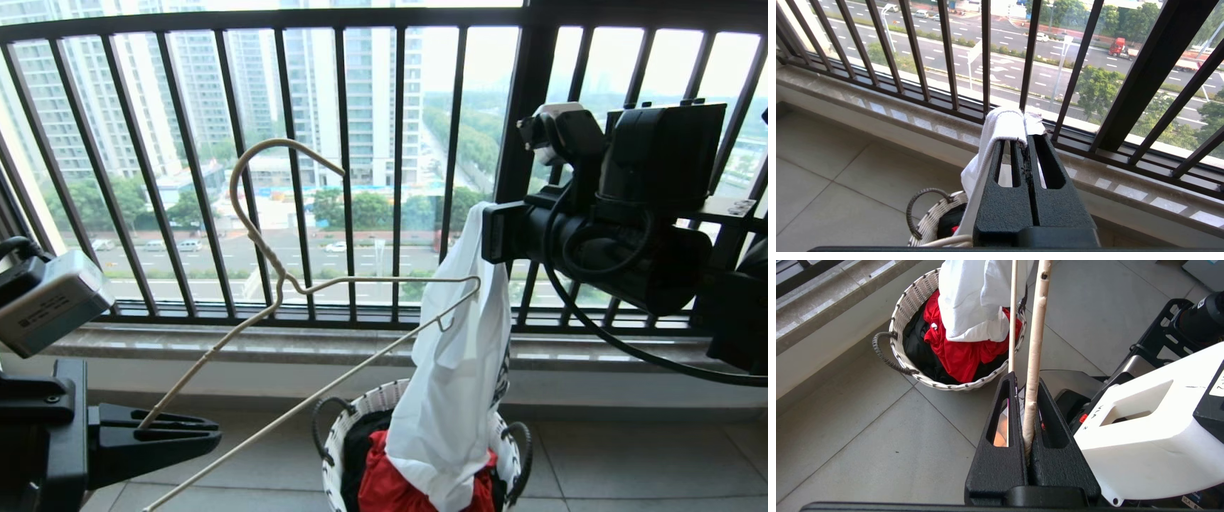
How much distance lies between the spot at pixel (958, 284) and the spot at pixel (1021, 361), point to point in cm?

Around 53.9 cm, point to point.

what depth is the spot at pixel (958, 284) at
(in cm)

Around 46.8 cm.

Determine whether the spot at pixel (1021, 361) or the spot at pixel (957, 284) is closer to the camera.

The spot at pixel (957, 284) is in front.

